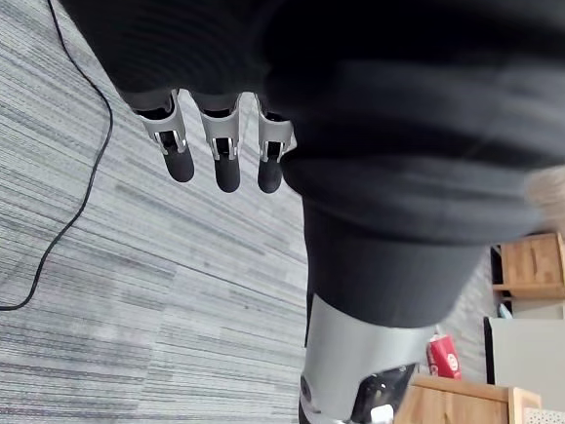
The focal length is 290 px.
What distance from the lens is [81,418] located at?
1.565 ft

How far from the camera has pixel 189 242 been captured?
67.1cm

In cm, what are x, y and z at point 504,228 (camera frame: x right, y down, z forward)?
(5.0, 0.4, 6.6)

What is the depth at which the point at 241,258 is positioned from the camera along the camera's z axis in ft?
2.50

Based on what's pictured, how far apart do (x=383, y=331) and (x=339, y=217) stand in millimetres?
32

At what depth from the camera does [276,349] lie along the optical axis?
2.574 feet

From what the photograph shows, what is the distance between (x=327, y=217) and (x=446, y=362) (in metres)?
1.69

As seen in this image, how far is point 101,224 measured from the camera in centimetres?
55.8

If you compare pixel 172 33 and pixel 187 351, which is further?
pixel 187 351

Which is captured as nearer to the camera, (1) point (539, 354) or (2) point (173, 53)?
(2) point (173, 53)

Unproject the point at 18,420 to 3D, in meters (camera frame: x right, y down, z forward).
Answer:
(-0.407, 0.321, 0.425)

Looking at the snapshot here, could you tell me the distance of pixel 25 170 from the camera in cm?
49.5

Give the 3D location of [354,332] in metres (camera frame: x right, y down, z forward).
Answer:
(0.019, 0.032, 0.075)

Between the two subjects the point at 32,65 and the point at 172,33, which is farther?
the point at 32,65

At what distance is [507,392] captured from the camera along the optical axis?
0.77 meters

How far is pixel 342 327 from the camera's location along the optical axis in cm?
7.7

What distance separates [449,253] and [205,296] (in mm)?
670

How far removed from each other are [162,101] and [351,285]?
0.09m

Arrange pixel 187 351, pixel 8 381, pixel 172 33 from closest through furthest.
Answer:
pixel 172 33
pixel 8 381
pixel 187 351

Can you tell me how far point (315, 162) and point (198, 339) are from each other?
67.7 cm

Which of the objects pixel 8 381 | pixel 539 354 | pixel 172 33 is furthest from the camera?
pixel 539 354

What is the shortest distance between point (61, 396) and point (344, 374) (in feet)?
1.98

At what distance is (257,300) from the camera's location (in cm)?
77.0
